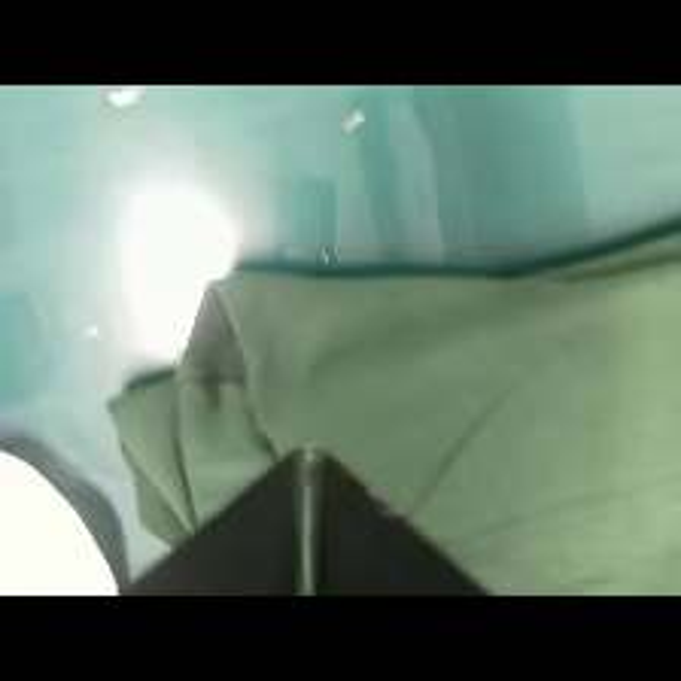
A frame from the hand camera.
Distance of the spot at pixel [585, 463] from the lens, in cm? Write numbers in words. Answer: twenty-seven centimetres
Distance of the spot at pixel [460, 372] from the lens, in cm? Write numbers in words. Answer: twenty-six centimetres
Distance of the spot at pixel [141, 478] from the lens, in cm? Write numbers in words. Answer: twenty-seven centimetres
Distance of the spot at pixel [205, 345] from the lens, in cm? Write numbers in words. Answer: twenty-six centimetres
